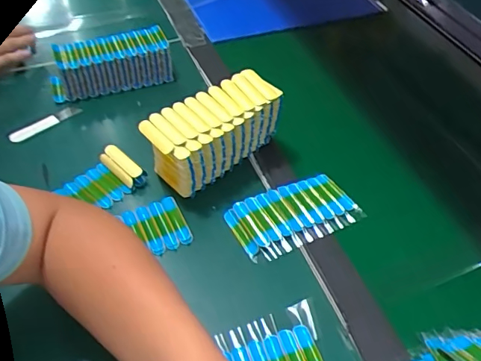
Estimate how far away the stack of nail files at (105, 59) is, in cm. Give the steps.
Opposite edges: (50, 78), (170, 55)
Actual size ≈ 17.4 cm
Apparent size = √((170 − 50)² + (78 − 55)²) = 122 px
Focal length ≈ 470 px
Depth = focal length × actual size ÷ apparent size = 470 × 17.4 ÷ 122 = 67.0 cm
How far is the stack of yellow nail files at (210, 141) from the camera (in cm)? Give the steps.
Opposite edges: (153, 158), (282, 93)
Actual size ≈ 17.3 cm
Apparent size = √((282 − 153)² + (158 − 93)²) = 144 px
Depth = focal length × actual size ÷ apparent size = 470 × 17.3 ÷ 144 = 56.5 cm
